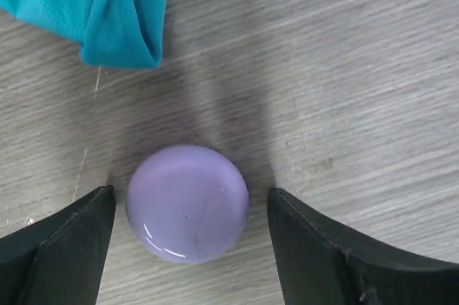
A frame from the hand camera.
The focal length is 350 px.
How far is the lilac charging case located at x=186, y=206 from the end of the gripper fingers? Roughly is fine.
roughly 2 cm

